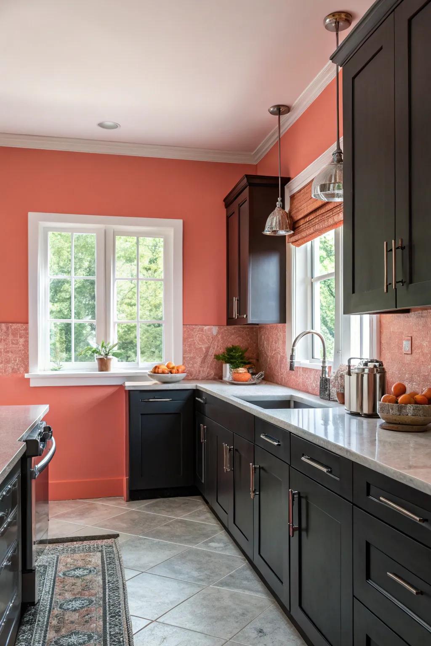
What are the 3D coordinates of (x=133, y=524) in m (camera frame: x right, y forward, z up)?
(-0.56, 3.57, -1.38)

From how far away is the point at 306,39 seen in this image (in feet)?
9.23

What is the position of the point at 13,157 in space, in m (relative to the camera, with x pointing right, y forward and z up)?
(-1.65, 4.27, 1.36)

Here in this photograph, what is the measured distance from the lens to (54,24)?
2.71 metres

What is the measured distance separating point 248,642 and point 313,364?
1799 mm

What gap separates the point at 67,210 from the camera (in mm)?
4344

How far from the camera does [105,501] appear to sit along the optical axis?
4.15m

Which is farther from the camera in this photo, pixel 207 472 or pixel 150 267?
pixel 150 267

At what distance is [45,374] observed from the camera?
4.20m

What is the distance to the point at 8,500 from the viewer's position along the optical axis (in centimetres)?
183

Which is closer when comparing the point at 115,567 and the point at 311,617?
the point at 311,617

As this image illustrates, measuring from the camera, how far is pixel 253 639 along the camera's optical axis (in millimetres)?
2188

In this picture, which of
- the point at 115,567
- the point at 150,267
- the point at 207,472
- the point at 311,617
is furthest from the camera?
the point at 150,267

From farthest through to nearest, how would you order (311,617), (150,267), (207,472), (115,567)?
(150,267), (207,472), (115,567), (311,617)

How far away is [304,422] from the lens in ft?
7.17

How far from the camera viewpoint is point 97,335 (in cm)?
445

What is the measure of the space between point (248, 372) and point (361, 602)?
8.54ft

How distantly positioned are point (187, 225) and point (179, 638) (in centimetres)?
325

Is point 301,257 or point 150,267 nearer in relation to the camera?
point 301,257

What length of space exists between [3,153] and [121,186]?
38.1 inches

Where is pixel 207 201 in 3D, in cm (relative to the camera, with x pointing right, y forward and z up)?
(-7, 467, 109)

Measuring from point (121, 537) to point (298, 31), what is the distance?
3121 millimetres

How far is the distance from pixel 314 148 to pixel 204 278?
1.62 meters
